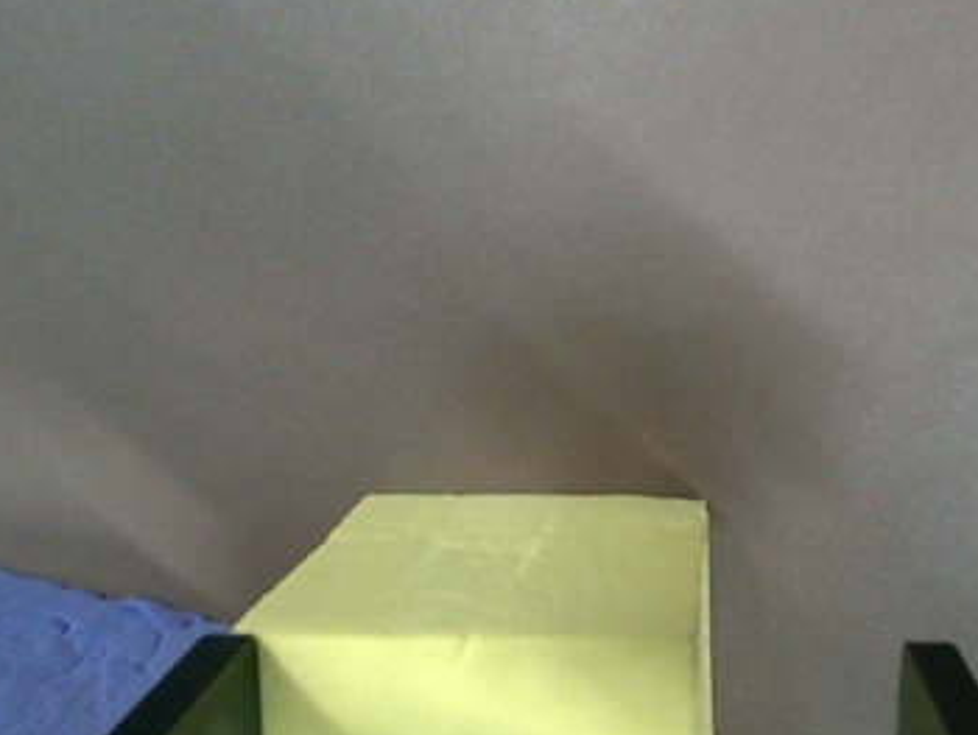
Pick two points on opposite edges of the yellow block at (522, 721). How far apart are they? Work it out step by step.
Physical size ≈ 5.9 cm
Opposite edges: (264, 721), (711, 721)
Size in the image = 711 - 264 = 447 px
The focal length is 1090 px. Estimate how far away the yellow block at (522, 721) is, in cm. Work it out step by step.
Depth = focal length × physical size / size in the image = 1090 × 5.9 / 447 = 14.4 cm
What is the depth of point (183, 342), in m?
0.197
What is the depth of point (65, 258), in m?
0.196
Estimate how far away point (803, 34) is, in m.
0.184
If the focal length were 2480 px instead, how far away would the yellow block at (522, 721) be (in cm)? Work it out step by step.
Depth = focal length × physical size / size in the image = 2480 × 5.9 / 447 = 32.7 cm
